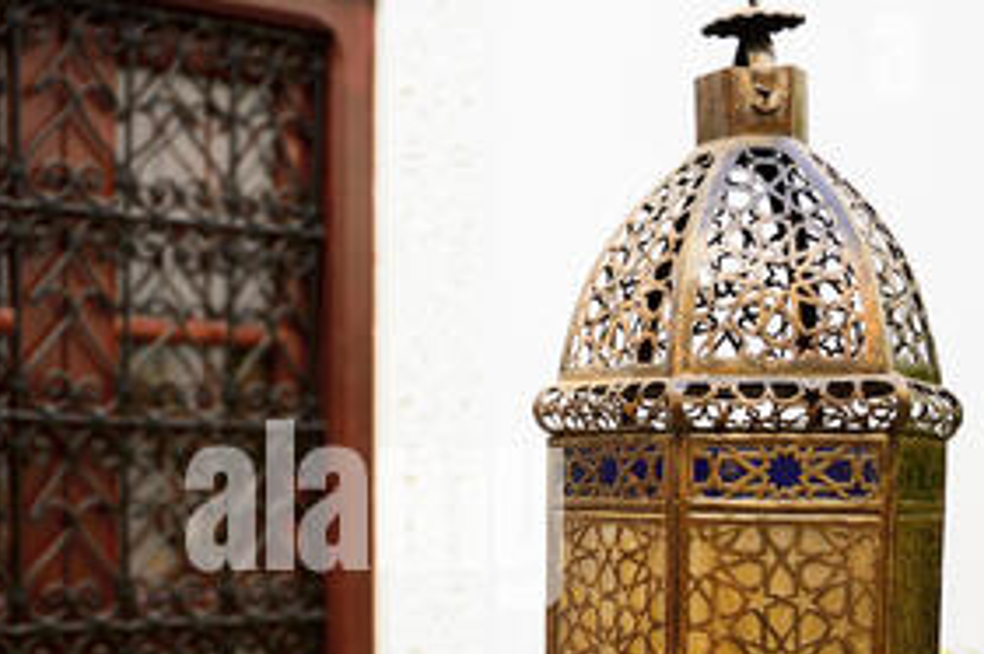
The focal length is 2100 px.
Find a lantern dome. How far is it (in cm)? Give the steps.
Location: (751, 274)
Endpoints: (586, 285), (908, 271)
Span in the image = √((908 − 586)² + (285 − 271)²) = 322 px
True span ≈ 15.0 cm
Depth = focal length × true span ÷ span in the image = 2100 × 15.0 ÷ 322 = 97.8 cm
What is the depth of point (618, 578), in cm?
96.3
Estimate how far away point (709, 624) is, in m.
0.925
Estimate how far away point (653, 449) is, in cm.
94.5
